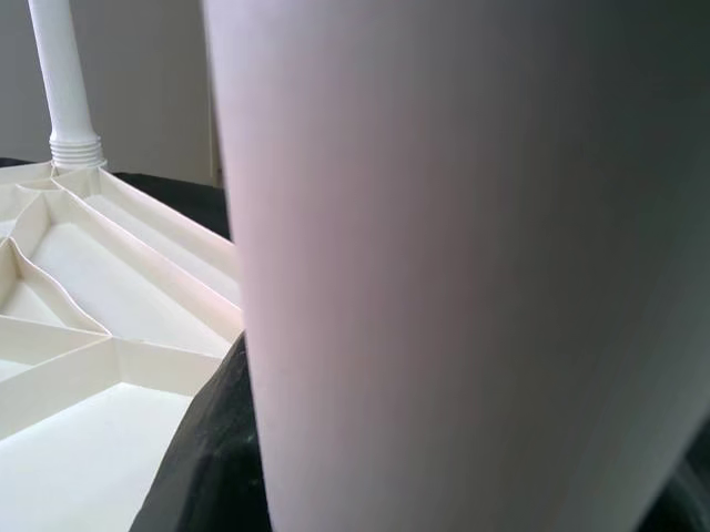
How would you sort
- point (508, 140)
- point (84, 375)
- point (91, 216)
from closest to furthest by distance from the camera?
1. point (508, 140)
2. point (84, 375)
3. point (91, 216)

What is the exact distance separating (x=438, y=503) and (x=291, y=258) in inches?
1.53

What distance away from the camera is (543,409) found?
5.6cm

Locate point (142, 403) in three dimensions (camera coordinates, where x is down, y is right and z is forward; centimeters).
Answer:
(7.3, -10.6, 22.1)

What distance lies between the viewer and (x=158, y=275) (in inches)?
12.69

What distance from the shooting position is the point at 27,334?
0.246m

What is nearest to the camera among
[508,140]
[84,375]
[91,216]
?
[508,140]

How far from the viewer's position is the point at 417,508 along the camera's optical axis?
0.061 metres

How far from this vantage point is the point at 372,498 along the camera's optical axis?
2.41 inches

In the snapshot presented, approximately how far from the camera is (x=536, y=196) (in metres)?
0.047

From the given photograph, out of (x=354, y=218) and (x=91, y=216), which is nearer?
(x=354, y=218)

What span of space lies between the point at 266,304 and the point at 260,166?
2.0 cm

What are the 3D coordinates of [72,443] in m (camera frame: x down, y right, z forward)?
(0.083, -0.125, 0.196)

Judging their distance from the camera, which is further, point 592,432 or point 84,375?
point 84,375

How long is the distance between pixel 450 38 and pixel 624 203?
0.025m

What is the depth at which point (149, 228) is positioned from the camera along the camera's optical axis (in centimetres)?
38.9

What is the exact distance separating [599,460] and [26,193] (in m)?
0.485

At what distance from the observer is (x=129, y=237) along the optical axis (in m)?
0.353

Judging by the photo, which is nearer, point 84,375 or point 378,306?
point 378,306

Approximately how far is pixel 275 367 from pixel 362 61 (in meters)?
0.042

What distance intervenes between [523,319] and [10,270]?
1.172 ft

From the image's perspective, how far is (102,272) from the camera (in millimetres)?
320

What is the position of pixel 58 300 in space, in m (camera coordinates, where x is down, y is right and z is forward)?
(0.027, -0.186, 0.278)
